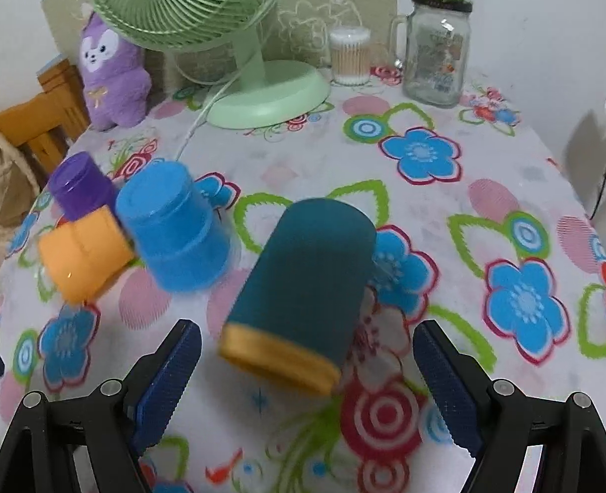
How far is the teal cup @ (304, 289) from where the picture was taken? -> Around 5.8 inches.
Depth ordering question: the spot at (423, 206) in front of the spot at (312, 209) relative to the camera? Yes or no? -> No.
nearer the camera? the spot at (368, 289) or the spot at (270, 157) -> The spot at (368, 289).
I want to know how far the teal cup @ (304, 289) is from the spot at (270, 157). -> Around 7.4 inches.
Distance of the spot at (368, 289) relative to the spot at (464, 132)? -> Around 8.9 inches.
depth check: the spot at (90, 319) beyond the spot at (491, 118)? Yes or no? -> No.
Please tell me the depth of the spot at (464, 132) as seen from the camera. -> Around 11.6 inches.
